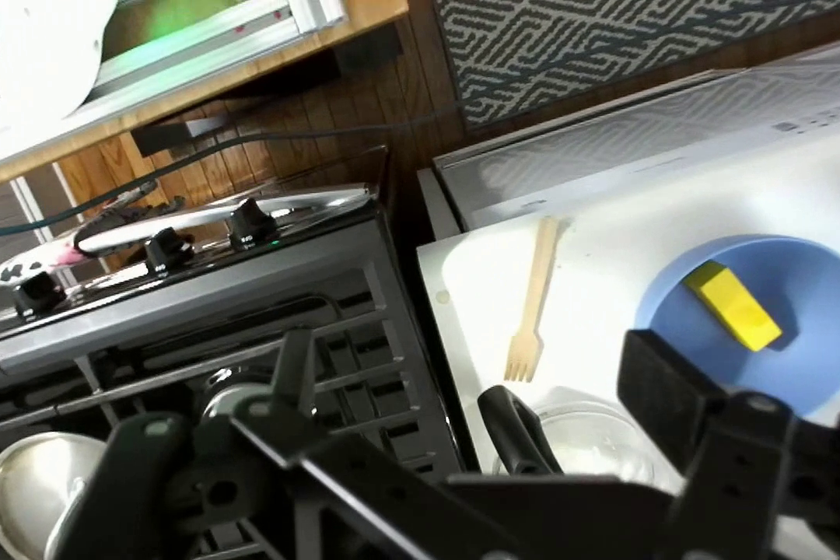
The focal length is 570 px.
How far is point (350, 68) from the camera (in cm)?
122.2
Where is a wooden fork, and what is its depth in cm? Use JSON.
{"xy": [535, 311], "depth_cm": 51.6}
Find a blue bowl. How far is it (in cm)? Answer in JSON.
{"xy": [820, 311], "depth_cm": 45.8}
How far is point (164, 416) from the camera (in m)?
0.111
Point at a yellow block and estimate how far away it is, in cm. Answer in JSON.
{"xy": [734, 306], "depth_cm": 47.3}
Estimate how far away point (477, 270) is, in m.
0.507
